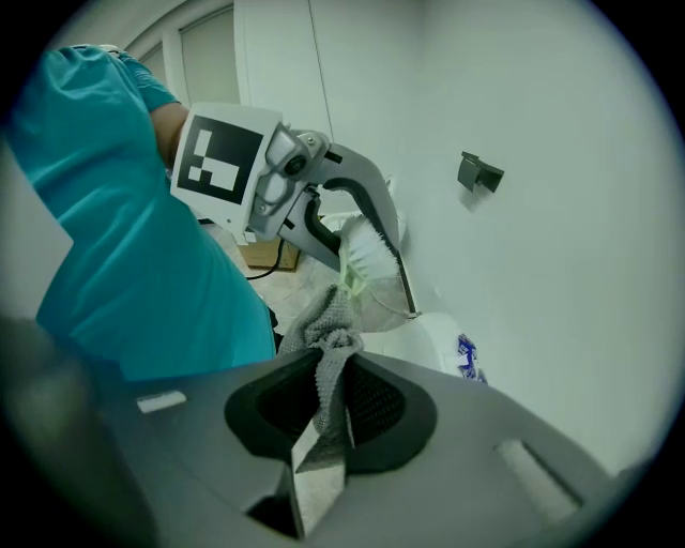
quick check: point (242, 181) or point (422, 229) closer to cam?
point (242, 181)
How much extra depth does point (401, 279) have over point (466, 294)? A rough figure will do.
77 centimeters
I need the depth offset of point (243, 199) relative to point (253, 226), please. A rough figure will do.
-4 centimeters
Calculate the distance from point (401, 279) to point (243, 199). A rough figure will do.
147 centimeters
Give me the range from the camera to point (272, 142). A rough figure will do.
8 centimeters
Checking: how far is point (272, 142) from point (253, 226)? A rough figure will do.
7 centimeters
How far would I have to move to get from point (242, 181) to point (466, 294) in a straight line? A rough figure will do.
88 centimeters
